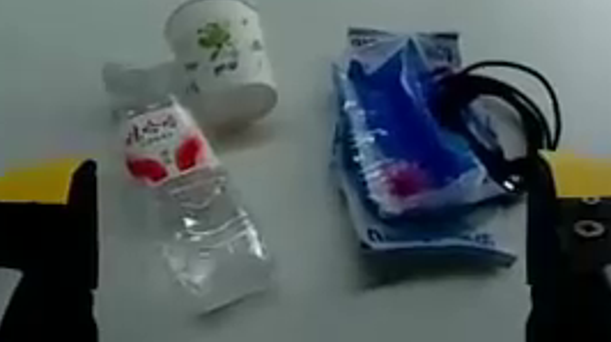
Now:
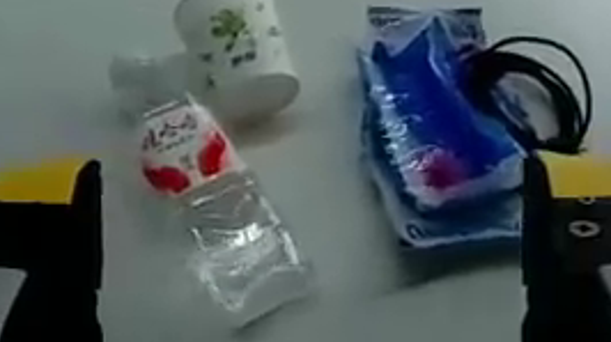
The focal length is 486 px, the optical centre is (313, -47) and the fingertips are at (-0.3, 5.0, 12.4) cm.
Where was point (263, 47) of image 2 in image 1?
[245, 58]
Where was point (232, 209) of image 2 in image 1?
[204, 201]
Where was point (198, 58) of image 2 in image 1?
[185, 67]
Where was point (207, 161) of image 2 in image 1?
[184, 157]
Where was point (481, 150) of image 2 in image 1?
[443, 163]
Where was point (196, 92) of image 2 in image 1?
[179, 96]
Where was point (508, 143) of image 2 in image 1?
[469, 158]
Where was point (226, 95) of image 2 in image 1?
[208, 101]
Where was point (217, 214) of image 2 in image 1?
[189, 204]
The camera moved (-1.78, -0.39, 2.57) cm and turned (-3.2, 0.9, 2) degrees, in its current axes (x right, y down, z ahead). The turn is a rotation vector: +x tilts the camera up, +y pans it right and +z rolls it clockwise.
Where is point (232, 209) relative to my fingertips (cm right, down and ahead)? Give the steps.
Same point in image 1: (204, 201)
Lens distortion: noticeable, but triangulation still works here
Without the rotation = (204, 201) rotated by (3.2, -0.9, -2) degrees = (207, 172)
Shift in y = 172 − 209 = -37 px
Pixels from centre = 172 − (-47) = 219 px
Depth = (focal length × move down − pixels from centre × move ahead) ÷ shift = (486 × (-0.39) − 219 × 2.57) ÷ (-37) = (-189.54 − 562.83) ÷ (-37) = -752.37 ÷ (-37) = 20.3 cm
Right of the camera ≈ -3.8 cm
Down from the camera ≈ 12.0 cm
From the fingertips = (right, down, depth) − fingertips = (-3.8, 12.0, 20.3) − (-0.3, 5.0, 12.4) = (-3.5, 7.0, 7.9) cm
Between the fingers? no
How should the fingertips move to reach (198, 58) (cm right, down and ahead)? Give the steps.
Same point in image 1: (185, 67)
Lens distortion: too large to triangulate
Depth by eye ≈ 29.5 cm
Right of the camera ≈ -7.2 cm
Down from the camera ≈ 6.6 cm
From the fingertips = (right, down, depth) − fingertips = (-7.2, 6.6, 29.5) − (-0.3, 5.0, 12.4) = (-6.9, 1.6, 17.1) cm
Between the fingers? no
